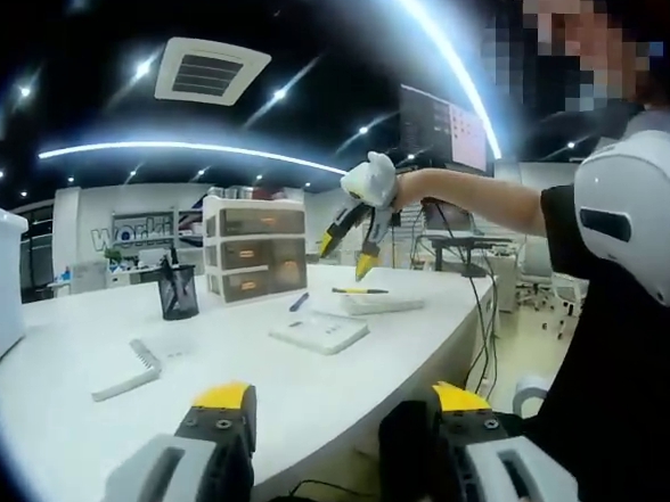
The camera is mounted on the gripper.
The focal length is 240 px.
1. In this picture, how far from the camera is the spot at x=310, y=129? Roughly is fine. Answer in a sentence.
I'd say 351 centimetres.
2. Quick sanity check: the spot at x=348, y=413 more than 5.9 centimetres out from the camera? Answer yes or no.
yes
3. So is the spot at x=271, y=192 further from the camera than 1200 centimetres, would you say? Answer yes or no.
no
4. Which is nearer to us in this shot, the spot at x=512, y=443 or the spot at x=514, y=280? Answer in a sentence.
The spot at x=512, y=443 sits closer.
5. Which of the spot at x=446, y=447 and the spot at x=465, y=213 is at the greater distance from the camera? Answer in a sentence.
It would be the spot at x=465, y=213.
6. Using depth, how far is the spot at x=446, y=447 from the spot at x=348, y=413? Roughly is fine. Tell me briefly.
Estimated: 11 centimetres.
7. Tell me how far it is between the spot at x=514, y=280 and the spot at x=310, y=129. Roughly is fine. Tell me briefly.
About 359 centimetres, straight-line.
